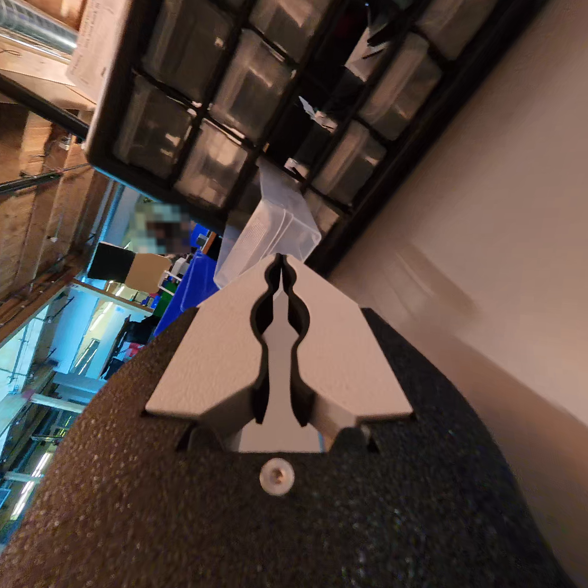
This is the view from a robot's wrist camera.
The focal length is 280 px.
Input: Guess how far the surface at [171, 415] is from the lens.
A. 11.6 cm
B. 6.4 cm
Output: B. 6.4 cm
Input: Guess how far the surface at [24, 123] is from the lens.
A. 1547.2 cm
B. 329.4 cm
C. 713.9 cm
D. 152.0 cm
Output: B. 329.4 cm
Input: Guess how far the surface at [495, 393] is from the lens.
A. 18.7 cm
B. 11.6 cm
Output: B. 11.6 cm
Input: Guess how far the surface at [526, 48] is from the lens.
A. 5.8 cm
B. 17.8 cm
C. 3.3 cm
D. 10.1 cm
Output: B. 17.8 cm
